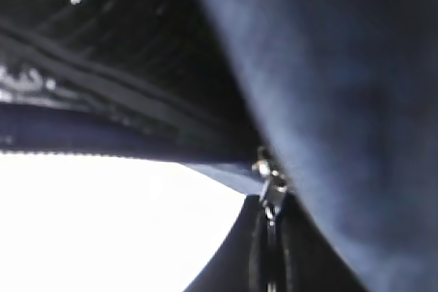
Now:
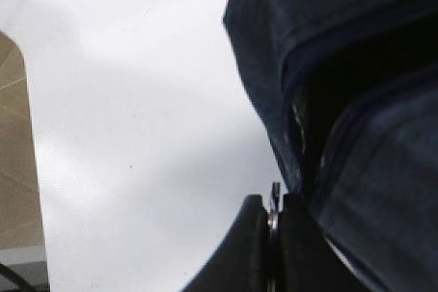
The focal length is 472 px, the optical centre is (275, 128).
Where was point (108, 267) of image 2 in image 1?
out of view
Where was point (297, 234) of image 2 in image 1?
on the gripper
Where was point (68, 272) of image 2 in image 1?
out of view
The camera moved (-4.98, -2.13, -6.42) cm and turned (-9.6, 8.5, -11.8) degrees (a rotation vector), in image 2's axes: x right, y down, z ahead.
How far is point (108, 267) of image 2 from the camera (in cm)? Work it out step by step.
Same point in image 1: out of view, so can't triangulate
Depth by eye ≈ 27.7 cm
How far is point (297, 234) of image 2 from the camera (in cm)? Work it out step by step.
Same point in image 1: it moves with the camera, so can't triangulate
Depth by eye ≈ 9.6 cm
